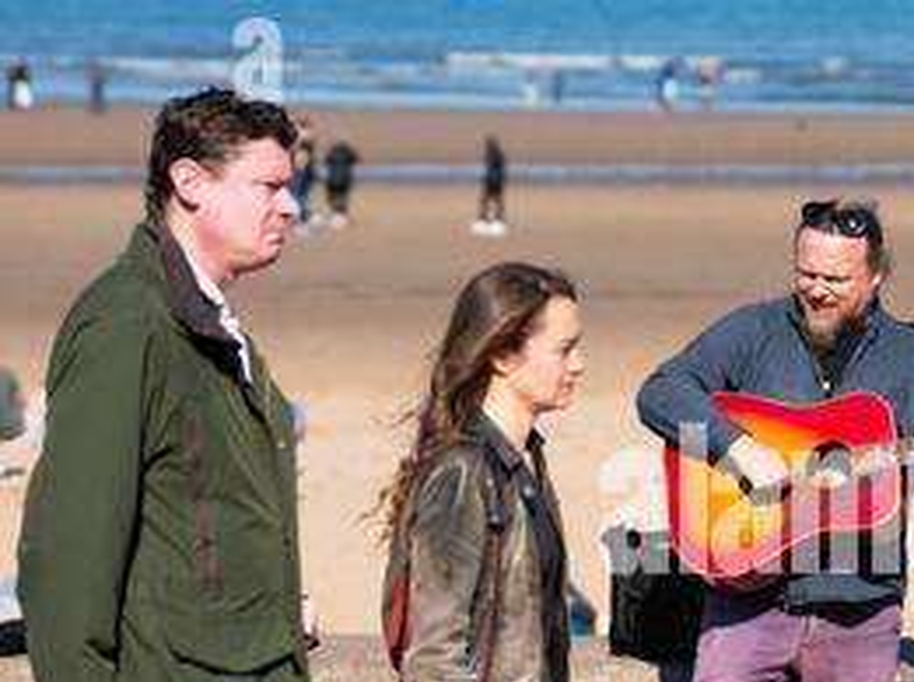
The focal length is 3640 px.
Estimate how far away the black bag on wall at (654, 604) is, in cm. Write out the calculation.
Edge pixels: (654, 531), (654, 664)
Physical size ~ 27.6 cm
Size in the image = 664 - 531 = 133 px
Depth = focal length * physical size / size in the image = 3640 * 27.6 / 133 = 755.4 cm
